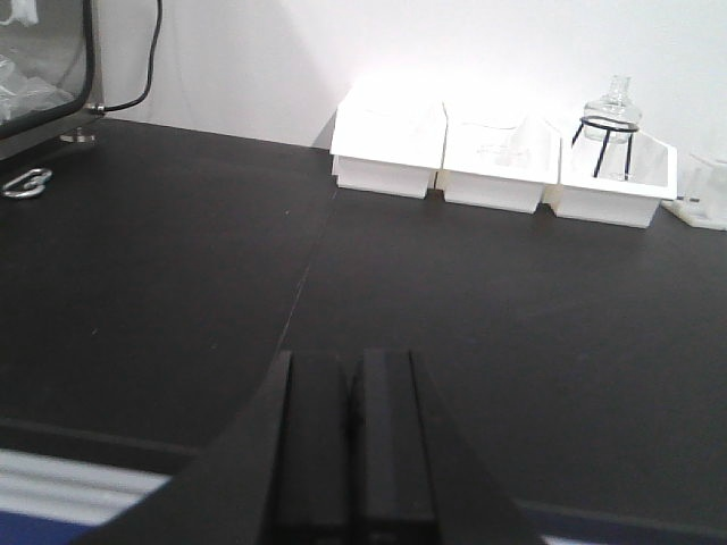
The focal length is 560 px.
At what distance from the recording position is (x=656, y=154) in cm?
82.5

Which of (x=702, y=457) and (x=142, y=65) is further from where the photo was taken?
(x=142, y=65)

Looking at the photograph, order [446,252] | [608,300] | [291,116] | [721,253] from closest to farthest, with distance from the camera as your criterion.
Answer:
[608,300] < [446,252] < [721,253] < [291,116]

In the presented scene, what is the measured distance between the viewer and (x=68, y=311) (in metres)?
0.462

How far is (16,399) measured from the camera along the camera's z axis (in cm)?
36.8

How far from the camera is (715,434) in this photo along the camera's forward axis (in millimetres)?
400

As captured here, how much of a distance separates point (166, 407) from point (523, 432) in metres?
0.239

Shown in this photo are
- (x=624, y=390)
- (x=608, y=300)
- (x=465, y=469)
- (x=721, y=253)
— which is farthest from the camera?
(x=721, y=253)

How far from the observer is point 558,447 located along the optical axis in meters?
0.373

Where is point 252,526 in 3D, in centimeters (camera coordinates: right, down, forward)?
(-1.1, 3.1, 6.5)

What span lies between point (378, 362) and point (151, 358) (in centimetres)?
34.9

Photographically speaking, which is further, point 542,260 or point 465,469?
point 542,260

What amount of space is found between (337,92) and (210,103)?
22.9 centimetres

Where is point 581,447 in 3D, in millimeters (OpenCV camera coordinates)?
(154, 131, 375)

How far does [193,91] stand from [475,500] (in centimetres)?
102.0

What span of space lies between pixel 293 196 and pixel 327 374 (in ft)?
2.199

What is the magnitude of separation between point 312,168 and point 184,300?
1.465ft

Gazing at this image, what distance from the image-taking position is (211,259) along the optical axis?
0.569 m

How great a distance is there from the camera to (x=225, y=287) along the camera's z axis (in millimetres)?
520

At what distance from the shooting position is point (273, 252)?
59.8cm

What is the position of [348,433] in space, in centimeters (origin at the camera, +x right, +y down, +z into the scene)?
(0.0, 3.0, 9.2)

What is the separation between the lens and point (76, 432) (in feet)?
1.145

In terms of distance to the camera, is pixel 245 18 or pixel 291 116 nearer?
pixel 245 18
